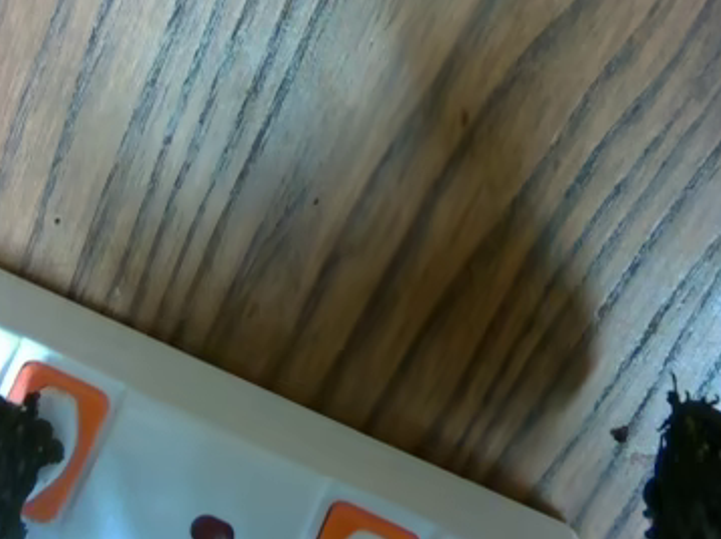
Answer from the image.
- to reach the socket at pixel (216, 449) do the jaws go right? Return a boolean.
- false
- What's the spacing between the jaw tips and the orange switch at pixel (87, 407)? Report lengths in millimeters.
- Estimated at 44 mm.
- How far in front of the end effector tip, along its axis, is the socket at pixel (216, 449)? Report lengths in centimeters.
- 0.6 cm from the fingertips.
